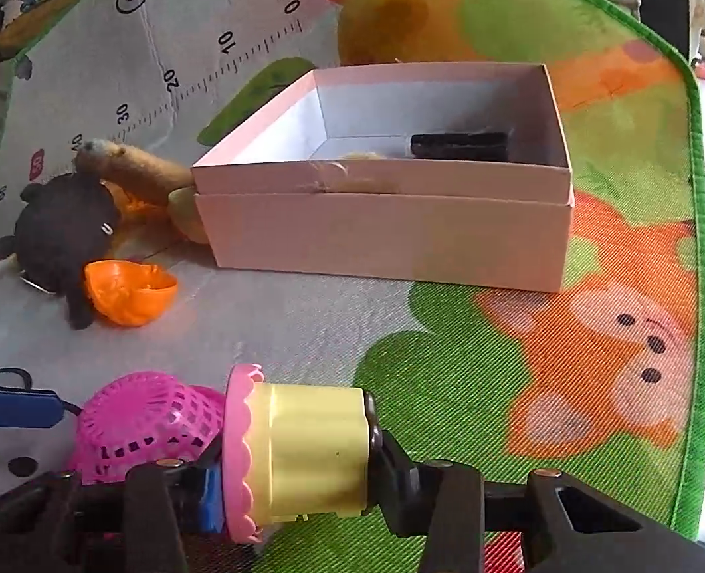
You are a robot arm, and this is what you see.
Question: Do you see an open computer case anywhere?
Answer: no

Question: Estimate the distance from the camera to the open pink box at pixel (x=402, y=207). Report lengths in millimetres.
Answer: 226 mm

